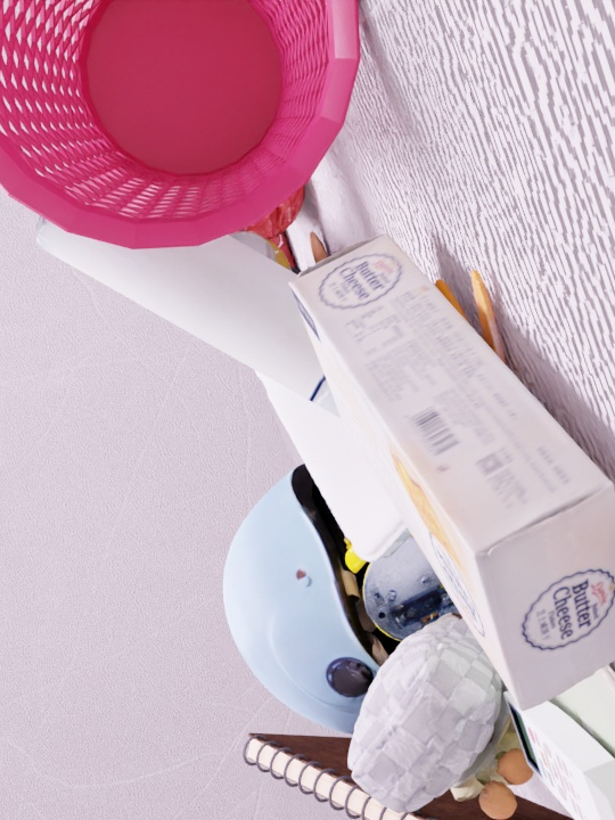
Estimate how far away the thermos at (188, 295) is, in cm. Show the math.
Opposite edges: (37, 231), (336, 406)
Physical size across the view ≈ 21.4 cm
Apparent size = √((336 − 37)² + (406 − 231)²) = 346 px
Focal length ≈ 1050 px
Depth = focal length × physical size / apparent size = 1050 × 21.4 / 346 = 64.9 cm
